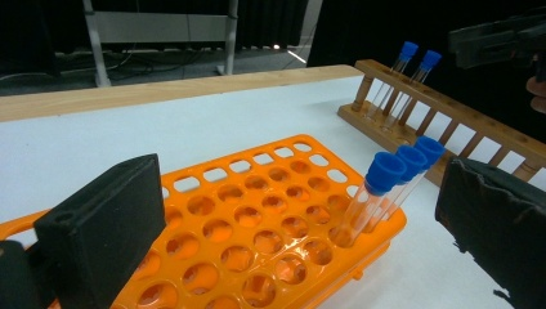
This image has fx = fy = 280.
Hit the blue-capped test tube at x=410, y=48 from its right side, as seen in the image: would it move toward the picture's middle? Format: JSON
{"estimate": "yes"}
In normalised coordinates running from -1 at the right edge to +1 at the left edge, is the blue cap at x=388, y=168's horizontal coordinate negative or positive? Format: JSON
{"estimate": "negative"}
Taking the top-left corner as the origin, which would have the maximum y pixel coordinate, the blue cap at x=388, y=168 or the blue-capped test tube? Format: JSON
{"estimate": "the blue cap"}
